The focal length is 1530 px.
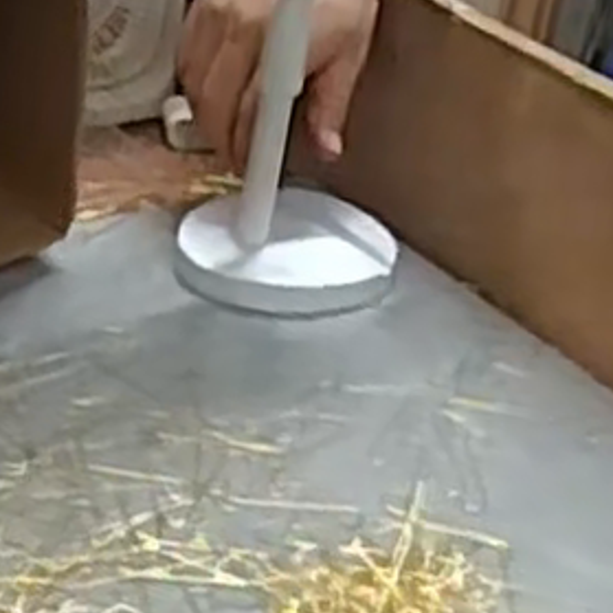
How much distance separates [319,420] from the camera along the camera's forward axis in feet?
2.49

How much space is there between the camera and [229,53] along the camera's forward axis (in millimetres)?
861

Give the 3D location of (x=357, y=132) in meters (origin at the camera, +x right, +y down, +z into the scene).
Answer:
(0.031, -0.107, 0.942)

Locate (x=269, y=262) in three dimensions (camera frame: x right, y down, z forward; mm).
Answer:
(-21, -24, 852)

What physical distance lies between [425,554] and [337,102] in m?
0.30

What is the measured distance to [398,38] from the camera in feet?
2.94

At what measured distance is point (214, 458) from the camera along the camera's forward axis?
2.360ft

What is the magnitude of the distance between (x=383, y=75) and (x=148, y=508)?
0.35m

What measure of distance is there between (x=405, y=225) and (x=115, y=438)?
0.944 ft

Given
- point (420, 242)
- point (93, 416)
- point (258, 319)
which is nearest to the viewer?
point (93, 416)

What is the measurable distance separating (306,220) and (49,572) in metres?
0.33

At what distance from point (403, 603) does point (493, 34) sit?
1.130 ft

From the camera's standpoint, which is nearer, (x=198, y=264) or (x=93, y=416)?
(x=93, y=416)

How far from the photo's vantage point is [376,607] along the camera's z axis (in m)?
0.63

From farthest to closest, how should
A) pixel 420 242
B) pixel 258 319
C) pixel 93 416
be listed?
pixel 420 242 > pixel 258 319 > pixel 93 416

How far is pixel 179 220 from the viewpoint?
2.916 ft

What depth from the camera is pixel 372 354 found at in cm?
83.1

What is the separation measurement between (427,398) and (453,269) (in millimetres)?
148

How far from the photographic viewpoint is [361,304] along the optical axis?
856 mm

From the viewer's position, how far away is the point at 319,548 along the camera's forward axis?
663 millimetres

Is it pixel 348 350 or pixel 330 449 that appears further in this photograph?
pixel 348 350

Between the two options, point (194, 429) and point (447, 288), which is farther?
point (447, 288)

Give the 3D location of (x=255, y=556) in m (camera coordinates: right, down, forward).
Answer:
(-0.022, 0.105, 0.656)
